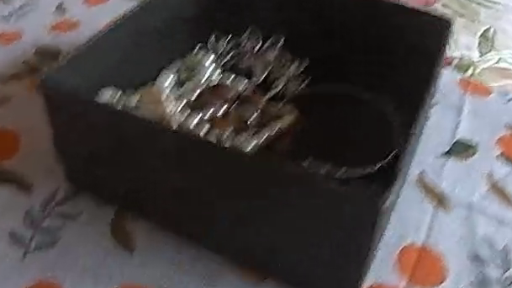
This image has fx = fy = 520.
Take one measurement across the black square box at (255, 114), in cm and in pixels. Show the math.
Real span ≈ 13.8 cm
Endpoints: (77, 49), (401, 168)
Apparent span = sqrt((401 - 77)^2 + (168 - 49)^2) = 345 px
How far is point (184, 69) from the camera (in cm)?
23.7
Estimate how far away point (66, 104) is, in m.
0.18
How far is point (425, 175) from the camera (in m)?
0.21
